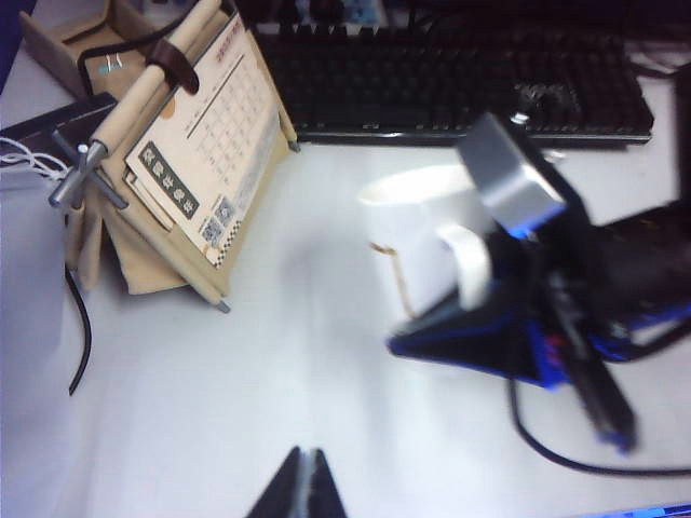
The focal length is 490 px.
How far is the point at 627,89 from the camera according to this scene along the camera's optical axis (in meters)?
0.529

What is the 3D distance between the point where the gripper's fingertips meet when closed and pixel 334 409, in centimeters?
27.9

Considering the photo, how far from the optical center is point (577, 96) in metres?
0.525

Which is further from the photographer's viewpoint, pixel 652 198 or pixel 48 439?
pixel 652 198

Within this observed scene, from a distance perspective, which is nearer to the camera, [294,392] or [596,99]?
[294,392]

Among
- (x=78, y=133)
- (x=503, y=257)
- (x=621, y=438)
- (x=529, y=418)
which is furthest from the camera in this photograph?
(x=78, y=133)

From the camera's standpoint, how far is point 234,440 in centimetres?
34.6

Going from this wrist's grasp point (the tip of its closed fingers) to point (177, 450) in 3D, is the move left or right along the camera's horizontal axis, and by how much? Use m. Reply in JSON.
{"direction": "left", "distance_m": 0.112}

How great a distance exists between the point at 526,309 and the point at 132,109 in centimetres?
25.1

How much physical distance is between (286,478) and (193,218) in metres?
0.298

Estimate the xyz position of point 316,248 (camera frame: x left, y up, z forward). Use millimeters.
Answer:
(34, 10, 439)

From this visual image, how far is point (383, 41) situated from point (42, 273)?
399 millimetres

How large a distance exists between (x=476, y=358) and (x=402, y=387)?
0.421 feet

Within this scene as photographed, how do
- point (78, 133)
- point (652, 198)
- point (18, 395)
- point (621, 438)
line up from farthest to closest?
point (652, 198)
point (78, 133)
point (18, 395)
point (621, 438)

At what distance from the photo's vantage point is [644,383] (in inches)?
15.81

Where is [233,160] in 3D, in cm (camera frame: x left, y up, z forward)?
(9.7, 8.0, 39.2)

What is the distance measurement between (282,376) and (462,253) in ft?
0.599

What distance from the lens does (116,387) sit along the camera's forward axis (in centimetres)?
35.7

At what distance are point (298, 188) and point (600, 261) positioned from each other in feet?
0.998

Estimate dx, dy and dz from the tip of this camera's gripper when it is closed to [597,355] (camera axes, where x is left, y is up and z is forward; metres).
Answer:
(-0.119, -0.005, 0.127)

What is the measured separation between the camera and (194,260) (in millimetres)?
360

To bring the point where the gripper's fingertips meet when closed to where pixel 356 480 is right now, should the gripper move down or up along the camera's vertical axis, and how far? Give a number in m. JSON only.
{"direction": "down", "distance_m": 0.114}

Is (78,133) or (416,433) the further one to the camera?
(78,133)

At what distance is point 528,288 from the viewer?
23.7cm

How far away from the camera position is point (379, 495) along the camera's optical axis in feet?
1.103

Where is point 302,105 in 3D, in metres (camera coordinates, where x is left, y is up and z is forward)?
(0.051, 0.153, 0.482)

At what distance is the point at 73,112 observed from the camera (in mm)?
416
